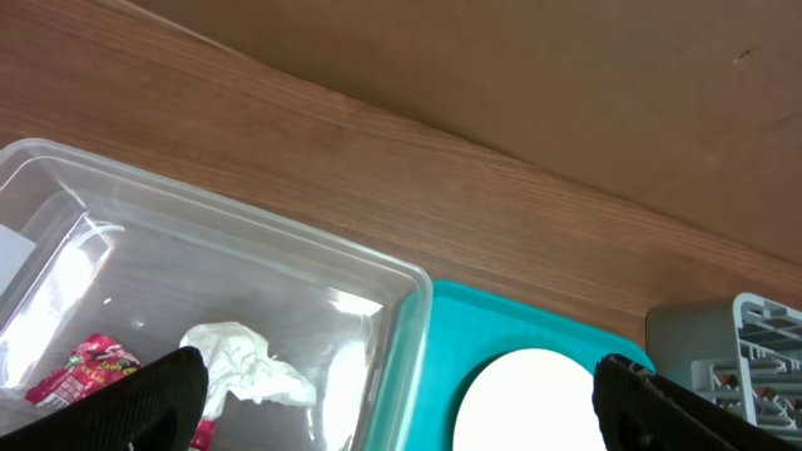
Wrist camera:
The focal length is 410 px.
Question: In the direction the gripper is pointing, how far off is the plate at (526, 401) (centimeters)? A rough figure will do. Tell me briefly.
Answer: Still 22 cm.

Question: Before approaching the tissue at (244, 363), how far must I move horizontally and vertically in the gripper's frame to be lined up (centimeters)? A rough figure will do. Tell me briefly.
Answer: You'd move 12 cm to the left and 16 cm down.

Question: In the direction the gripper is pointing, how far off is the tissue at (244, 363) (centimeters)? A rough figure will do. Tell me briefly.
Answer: Still 17 cm.

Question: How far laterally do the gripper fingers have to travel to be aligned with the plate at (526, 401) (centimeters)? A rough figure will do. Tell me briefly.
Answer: 13 cm to the right.

